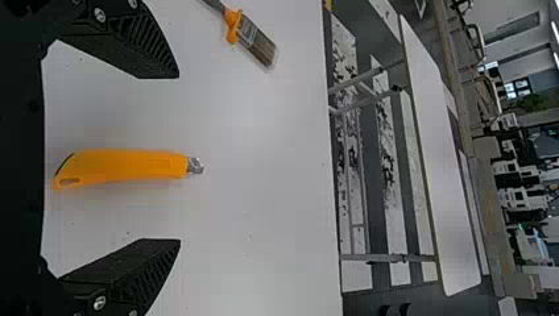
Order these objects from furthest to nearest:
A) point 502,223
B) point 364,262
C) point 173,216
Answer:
point 502,223
point 364,262
point 173,216

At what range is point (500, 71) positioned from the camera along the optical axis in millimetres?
11041

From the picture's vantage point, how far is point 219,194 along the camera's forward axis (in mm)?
374

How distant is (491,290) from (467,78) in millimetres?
4493

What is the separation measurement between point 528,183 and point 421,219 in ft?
23.736

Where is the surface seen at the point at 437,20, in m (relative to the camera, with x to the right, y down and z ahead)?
(3.600, -3.214, 6.677)

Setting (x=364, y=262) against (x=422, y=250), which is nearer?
(x=364, y=262)

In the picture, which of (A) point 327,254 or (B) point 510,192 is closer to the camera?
(A) point 327,254

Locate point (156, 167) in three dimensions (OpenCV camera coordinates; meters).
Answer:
(-0.133, 0.012, 0.297)

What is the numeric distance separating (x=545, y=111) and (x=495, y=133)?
6.228m

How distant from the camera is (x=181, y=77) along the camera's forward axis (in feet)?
1.214

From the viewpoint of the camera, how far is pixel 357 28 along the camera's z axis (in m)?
2.927

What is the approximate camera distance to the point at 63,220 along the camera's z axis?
24.7 cm

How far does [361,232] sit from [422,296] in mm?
1476

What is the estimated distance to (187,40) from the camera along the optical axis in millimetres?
392

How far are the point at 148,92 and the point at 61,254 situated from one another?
186mm

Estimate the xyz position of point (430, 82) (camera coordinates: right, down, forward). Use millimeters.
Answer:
(736, -375, 1430)

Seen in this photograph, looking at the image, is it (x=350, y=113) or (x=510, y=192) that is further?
(x=510, y=192)

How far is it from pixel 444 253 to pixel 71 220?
1.131m

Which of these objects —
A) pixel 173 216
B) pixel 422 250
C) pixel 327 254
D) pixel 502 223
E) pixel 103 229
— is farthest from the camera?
pixel 502 223

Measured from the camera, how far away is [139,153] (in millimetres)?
289

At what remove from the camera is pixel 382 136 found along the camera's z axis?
2798 millimetres

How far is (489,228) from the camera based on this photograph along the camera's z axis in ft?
19.188
